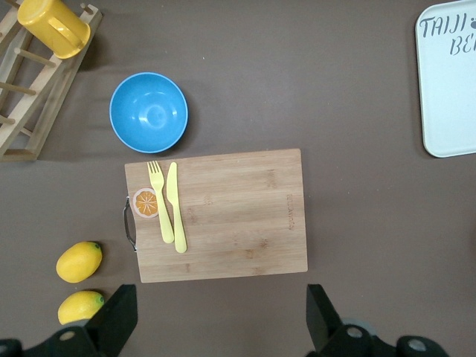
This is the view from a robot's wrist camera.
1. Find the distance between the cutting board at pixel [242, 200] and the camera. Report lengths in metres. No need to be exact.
Roughly 0.54 metres.
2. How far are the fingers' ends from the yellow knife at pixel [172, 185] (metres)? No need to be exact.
0.40 metres, roughly.
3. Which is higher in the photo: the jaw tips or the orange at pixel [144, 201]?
The orange at pixel [144, 201] is higher in the photo.
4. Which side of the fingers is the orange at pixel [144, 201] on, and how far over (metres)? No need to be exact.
Approximately 0.17 metres to the left.
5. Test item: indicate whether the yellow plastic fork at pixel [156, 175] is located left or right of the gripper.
Easy: left.
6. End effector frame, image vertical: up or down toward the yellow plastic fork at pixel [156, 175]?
Shift up, then it points at the yellow plastic fork at pixel [156, 175].
